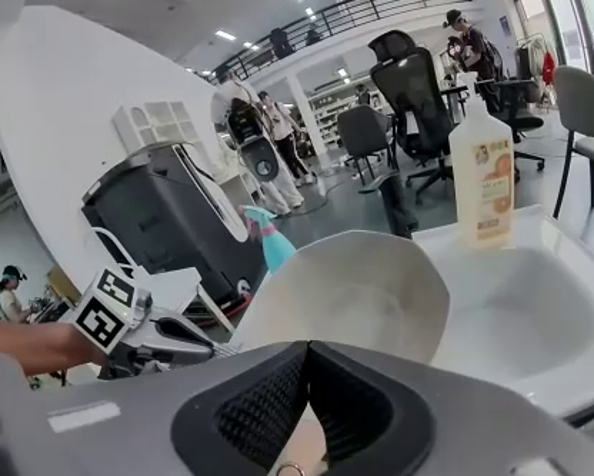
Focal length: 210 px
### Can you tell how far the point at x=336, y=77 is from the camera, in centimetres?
448.0 centimetres

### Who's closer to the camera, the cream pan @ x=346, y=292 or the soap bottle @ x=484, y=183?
the soap bottle

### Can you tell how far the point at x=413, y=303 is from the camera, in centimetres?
32.4 centimetres

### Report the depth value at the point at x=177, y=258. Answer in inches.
43.8 inches

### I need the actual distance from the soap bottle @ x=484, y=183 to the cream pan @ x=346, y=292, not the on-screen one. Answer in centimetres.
32.5 centimetres

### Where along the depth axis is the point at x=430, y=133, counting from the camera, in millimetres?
1193 millimetres

